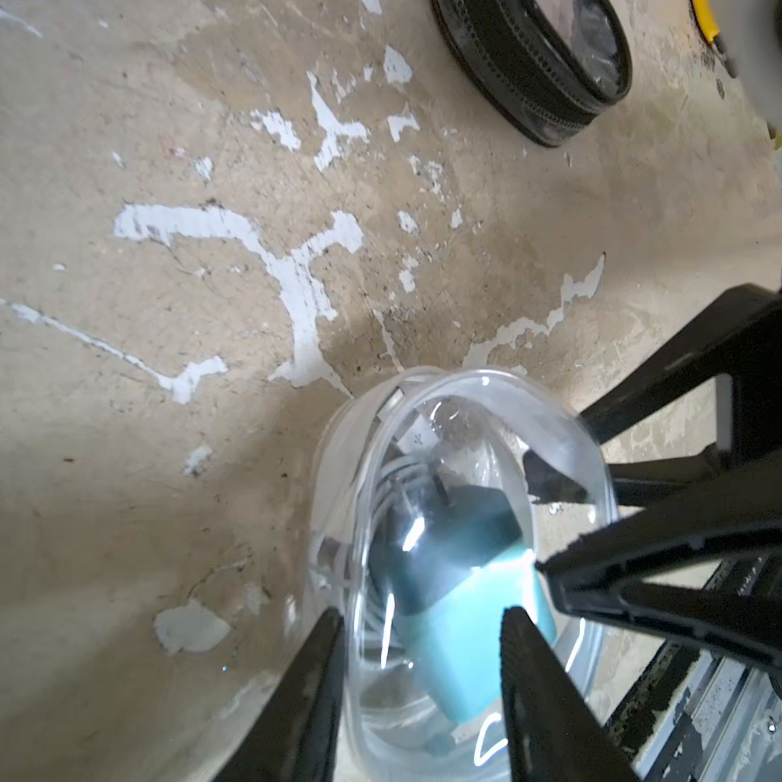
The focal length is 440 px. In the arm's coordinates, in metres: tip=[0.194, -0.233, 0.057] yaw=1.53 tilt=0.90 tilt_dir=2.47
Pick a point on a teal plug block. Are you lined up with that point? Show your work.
Teal plug block: pixel (468, 610)
Going straight down, the gripper lands at: (381, 615)
Error right in the picture ~ 0.019 m
Error up in the picture ~ 0.001 m
Picture right, in the arm's axes = (cos(yaw), sin(yaw)) = (cos(1.53), sin(1.53)) = (0.041, 0.999)
Picture up, in the arm's axes = (-sin(yaw), cos(yaw)) = (-0.999, 0.041)
Move = error right * picture right + error up * picture up = 0.019 * (0.041, 0.999) + 0.001 * (-0.999, 0.041) = (0.000, 0.019) m
Goal = tip + move = (0.194, -0.233) + (0.000, 0.019) = (0.194, -0.214) m
Length of the move = sqrt(0.000**2 + 0.019**2) = 0.019 m
Lined up (within 0.02 m)? 0.019 < 0.02, so yes
